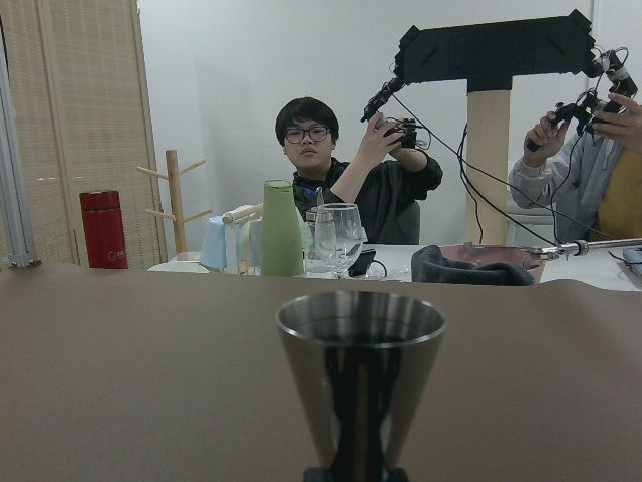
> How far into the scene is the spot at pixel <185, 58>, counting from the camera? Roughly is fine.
Depth: 2.59 m.
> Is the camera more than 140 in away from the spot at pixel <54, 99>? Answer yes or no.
no
